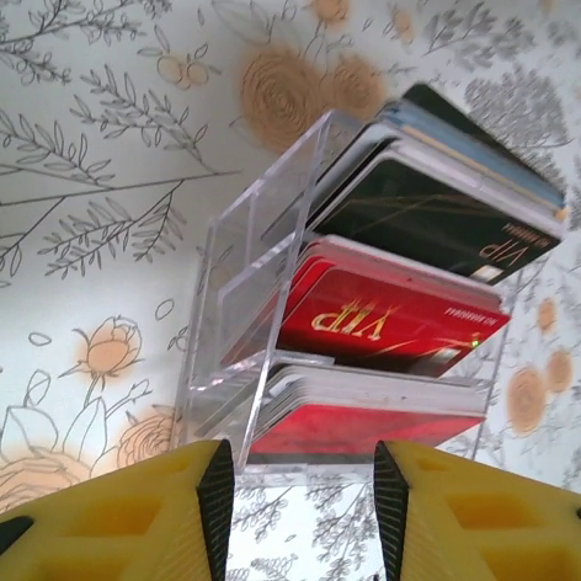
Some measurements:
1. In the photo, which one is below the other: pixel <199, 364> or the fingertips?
the fingertips
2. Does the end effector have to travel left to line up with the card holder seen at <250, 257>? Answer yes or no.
yes
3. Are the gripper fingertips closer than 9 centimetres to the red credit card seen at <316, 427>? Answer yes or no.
yes
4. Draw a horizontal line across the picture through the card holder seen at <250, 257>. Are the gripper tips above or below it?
below
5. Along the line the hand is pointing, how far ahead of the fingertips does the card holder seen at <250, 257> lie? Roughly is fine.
3 inches
